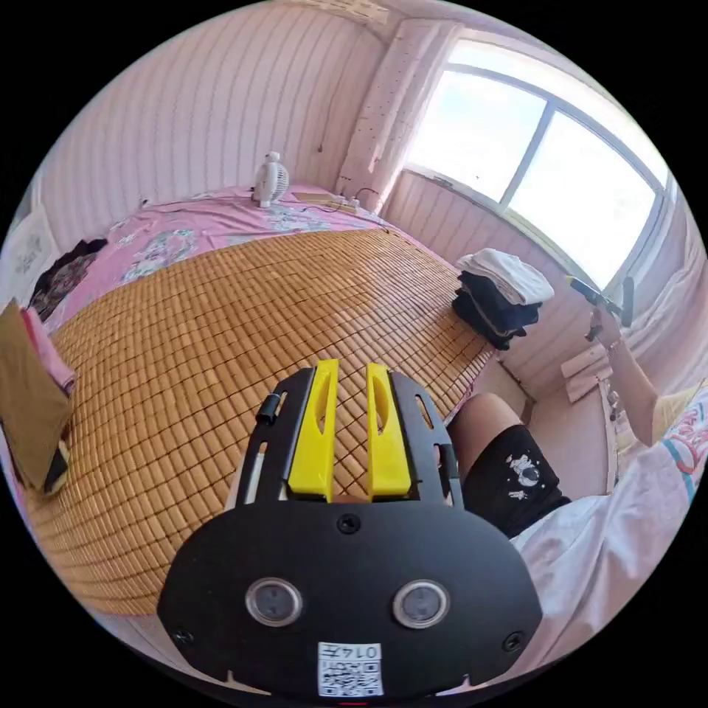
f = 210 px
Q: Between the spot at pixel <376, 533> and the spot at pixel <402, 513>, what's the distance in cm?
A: 0.9 cm
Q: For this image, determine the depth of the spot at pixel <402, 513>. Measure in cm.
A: 4.9 cm
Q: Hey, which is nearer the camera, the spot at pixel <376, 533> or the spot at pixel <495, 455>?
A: the spot at pixel <376, 533>
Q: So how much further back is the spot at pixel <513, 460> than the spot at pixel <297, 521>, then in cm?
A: 26.9 cm
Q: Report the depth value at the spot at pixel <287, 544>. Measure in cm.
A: 4.0 cm
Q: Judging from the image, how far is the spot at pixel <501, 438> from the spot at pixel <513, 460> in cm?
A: 5.9 cm
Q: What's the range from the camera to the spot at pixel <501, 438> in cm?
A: 36.5 cm
